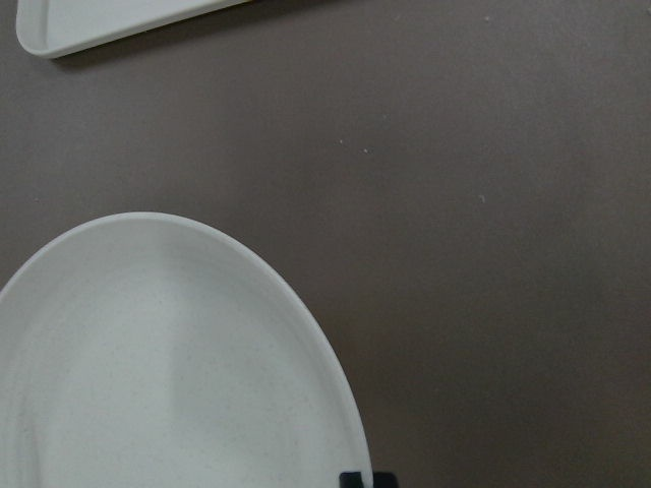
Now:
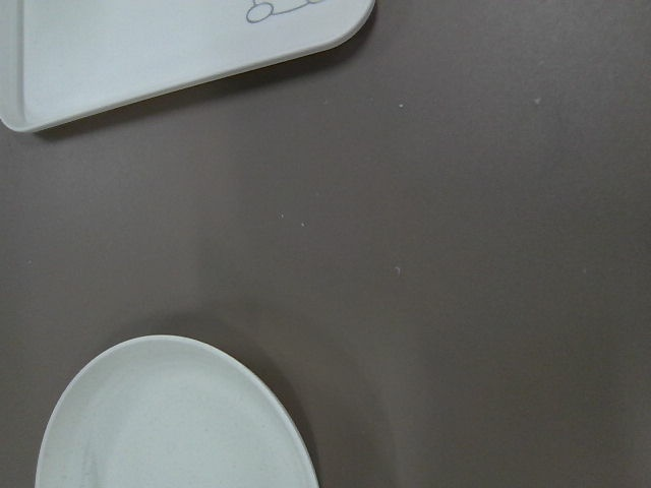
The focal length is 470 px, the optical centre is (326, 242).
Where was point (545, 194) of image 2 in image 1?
out of view
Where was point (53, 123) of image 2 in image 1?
[77, 47]
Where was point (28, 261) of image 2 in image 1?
[33, 199]
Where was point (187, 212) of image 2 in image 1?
[224, 142]
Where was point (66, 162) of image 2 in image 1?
[87, 91]
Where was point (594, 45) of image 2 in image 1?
out of view
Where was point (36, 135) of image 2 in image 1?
[56, 64]
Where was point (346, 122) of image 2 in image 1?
[416, 40]
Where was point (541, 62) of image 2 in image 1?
out of view
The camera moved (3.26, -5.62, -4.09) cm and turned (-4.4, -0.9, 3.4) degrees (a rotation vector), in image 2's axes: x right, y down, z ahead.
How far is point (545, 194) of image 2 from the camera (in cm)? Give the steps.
In image 1: out of view, so can't triangulate
Depth ≈ 23.8 cm
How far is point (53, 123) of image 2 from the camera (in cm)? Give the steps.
In image 1: (77, 47)
Lens distortion: small
Without the rotation = (77, 47) rotated by (4.4, 0.9, -3.4) degrees = (66, 21)
Shift in y = 21 − 123 = -102 px
Pixels from centre = 21 − 242 = -221 px
Depth = (focal length × move down − pixels from centre × move ahead) / shift = (470 × (-5.62) − (-221) × (-4.09)) / (-102) = (-2641.4 − 903.89) / (-102) = -3545.29 / (-102) = 34.8 cm
